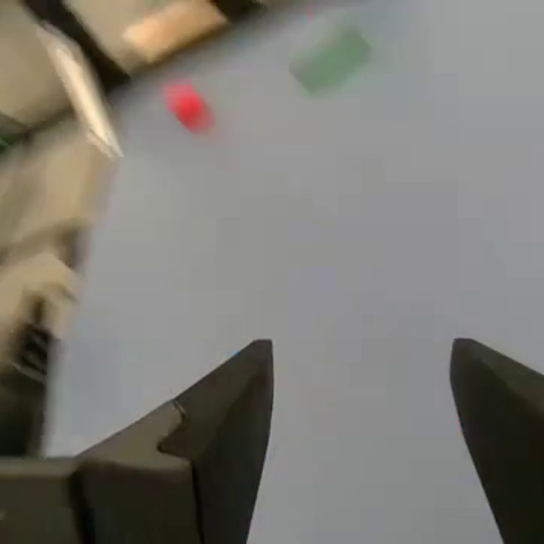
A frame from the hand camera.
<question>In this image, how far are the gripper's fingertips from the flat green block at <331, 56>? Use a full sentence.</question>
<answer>Measured from the fingertips, the flat green block at <331, 56> is 17.2 inches away.</answer>
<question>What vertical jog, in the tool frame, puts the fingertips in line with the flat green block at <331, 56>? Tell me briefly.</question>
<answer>Move the gripper 3.5 inches up.</answer>
